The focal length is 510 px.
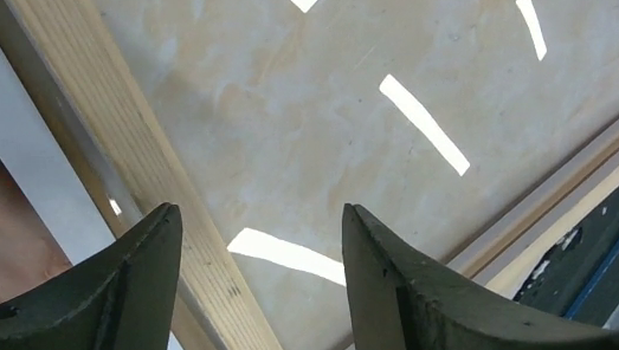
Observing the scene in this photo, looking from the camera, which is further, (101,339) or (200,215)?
(200,215)

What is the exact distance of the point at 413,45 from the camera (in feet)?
0.734

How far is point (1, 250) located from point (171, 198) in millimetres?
55

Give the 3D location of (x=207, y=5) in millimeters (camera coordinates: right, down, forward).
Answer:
(-34, -57, 167)

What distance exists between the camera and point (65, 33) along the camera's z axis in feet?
0.435

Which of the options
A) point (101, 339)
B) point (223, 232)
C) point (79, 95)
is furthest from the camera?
point (223, 232)

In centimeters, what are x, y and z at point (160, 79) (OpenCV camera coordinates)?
(-5.0, -3.2, 16.7)

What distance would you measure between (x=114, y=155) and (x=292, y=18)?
8.2cm

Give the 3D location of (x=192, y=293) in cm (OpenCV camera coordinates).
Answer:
(-4.4, 4.4, 18.8)

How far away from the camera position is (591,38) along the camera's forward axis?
0.962ft

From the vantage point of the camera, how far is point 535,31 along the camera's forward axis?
26.5 centimetres

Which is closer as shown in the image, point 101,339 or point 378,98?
point 101,339

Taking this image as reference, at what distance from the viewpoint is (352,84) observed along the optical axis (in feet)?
0.699

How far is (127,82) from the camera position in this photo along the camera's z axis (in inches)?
5.81

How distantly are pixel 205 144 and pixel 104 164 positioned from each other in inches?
1.56

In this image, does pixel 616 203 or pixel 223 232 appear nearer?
pixel 223 232

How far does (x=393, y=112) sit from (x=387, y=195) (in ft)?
0.134

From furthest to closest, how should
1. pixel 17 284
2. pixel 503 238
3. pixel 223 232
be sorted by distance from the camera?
pixel 503 238, pixel 223 232, pixel 17 284

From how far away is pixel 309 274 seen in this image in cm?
23.7

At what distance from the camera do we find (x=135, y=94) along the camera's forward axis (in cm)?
15.1

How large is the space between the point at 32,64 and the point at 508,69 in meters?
0.219

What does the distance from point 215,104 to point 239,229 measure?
54mm

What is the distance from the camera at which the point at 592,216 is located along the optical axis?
36.1 cm
